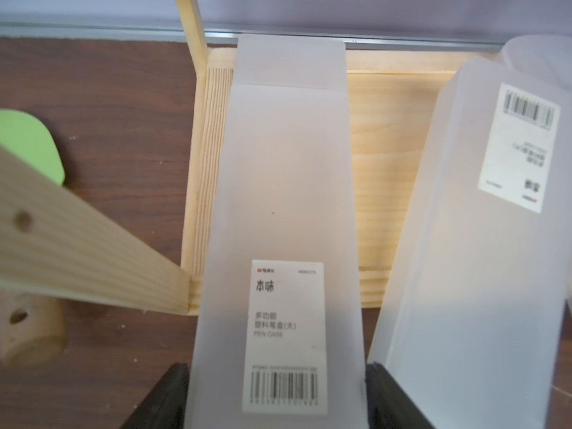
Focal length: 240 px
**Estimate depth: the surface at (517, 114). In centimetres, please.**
Looks like 13.5 cm.

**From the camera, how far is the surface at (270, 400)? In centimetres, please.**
Depth: 7.4 cm.

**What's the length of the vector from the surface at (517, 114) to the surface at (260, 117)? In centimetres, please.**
Best guess: 13.8 cm.

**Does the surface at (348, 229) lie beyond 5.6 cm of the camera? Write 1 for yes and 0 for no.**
1

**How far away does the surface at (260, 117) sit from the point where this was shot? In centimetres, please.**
Looks like 13.9 cm.

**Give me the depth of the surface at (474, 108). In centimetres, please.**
Depth: 13.4 cm.

